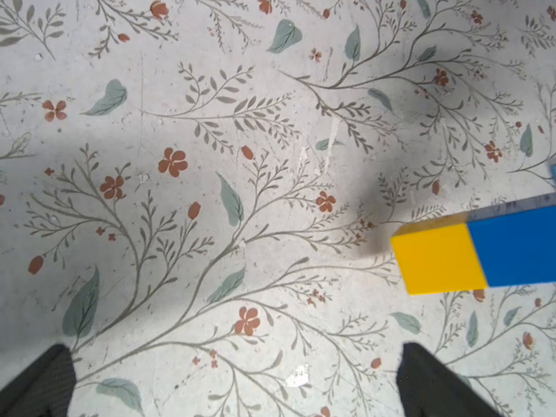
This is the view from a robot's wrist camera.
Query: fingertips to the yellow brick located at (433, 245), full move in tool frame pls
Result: 0.107 meters to the right, 0.028 meters down, 0.082 meters forward
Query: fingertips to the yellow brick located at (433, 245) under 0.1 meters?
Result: no
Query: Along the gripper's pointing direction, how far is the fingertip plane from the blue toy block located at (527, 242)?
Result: 0.062 meters
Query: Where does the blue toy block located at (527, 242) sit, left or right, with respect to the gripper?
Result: right
